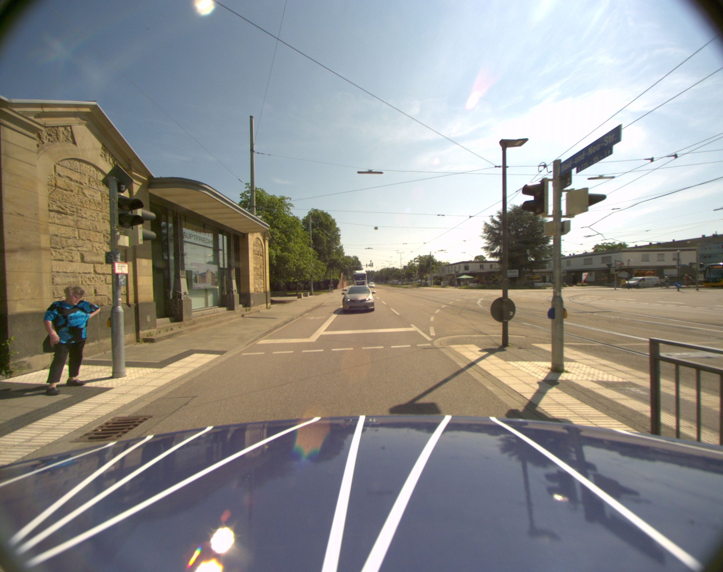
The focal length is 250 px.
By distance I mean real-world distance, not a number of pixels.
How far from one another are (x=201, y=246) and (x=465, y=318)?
11.5 meters

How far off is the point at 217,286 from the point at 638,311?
66.1 ft

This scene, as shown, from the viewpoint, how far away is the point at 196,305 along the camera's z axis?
10125 mm

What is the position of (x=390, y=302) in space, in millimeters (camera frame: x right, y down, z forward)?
(2202, 1107, 20114)

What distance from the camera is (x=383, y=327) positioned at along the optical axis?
9.69m

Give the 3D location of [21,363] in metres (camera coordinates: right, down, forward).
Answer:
(-4.43, 0.96, 3.29)

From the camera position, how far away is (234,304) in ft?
41.0

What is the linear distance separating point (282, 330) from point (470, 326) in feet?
23.0

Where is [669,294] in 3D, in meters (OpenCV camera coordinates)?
(29.03, 0.50, 24.04)

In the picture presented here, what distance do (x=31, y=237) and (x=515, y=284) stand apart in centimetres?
6062

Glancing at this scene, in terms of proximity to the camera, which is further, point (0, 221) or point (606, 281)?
point (606, 281)

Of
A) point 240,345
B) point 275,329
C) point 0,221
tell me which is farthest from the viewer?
point 275,329

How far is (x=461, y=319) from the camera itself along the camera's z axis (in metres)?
11.0

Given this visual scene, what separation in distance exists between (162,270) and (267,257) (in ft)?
27.0

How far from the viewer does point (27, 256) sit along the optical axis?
447 centimetres

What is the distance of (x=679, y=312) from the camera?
39.8ft

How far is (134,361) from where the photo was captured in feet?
18.1

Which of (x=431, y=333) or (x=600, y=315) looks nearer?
(x=431, y=333)

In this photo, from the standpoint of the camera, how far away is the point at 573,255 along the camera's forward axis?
197 feet

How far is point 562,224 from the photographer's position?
3974 mm

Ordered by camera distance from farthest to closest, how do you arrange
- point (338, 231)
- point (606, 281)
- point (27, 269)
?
1. point (606, 281)
2. point (338, 231)
3. point (27, 269)

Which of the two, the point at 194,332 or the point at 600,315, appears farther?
the point at 600,315

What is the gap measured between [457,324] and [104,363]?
33.0ft
